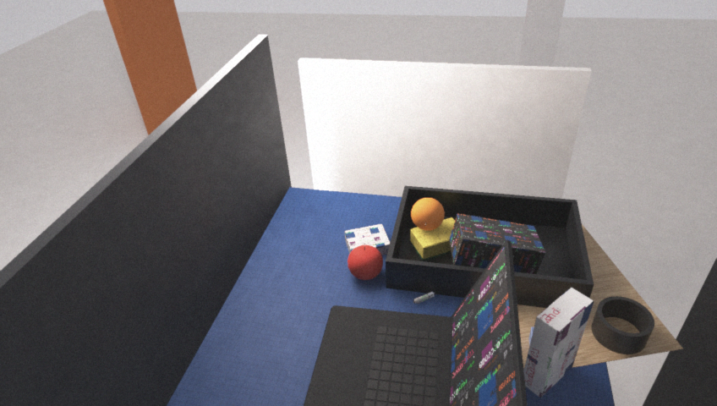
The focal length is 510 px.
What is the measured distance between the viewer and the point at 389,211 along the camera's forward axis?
1238mm

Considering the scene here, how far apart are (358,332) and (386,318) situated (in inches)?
2.47

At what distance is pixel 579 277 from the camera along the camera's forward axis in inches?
38.56

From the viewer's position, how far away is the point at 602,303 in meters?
0.913

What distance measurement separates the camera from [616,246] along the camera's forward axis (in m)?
2.283

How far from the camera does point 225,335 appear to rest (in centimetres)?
95.9

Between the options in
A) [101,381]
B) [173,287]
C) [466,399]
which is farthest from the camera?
[173,287]

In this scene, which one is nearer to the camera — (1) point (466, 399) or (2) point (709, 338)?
(1) point (466, 399)

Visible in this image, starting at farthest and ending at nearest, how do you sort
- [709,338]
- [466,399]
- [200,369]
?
[709,338] → [200,369] → [466,399]

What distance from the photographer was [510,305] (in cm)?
71.8

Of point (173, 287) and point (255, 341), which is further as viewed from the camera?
point (255, 341)

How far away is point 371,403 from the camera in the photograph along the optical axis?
818mm

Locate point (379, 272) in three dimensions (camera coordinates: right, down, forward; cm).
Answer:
(4.2, 14.3, 104.0)

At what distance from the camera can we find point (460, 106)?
1.357m

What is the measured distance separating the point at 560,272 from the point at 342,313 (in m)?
0.455

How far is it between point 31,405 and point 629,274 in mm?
2181

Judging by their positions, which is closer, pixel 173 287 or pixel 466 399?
pixel 466 399

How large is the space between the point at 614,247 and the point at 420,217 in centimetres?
159.1

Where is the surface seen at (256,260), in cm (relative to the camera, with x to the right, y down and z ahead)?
(-22.5, 12.6, 112.3)

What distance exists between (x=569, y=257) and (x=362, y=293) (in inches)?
17.57

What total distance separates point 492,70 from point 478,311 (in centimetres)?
69.9

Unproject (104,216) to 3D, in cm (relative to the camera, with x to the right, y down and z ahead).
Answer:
(-32.9, 1.7, 65.9)

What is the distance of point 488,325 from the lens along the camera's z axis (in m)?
0.768
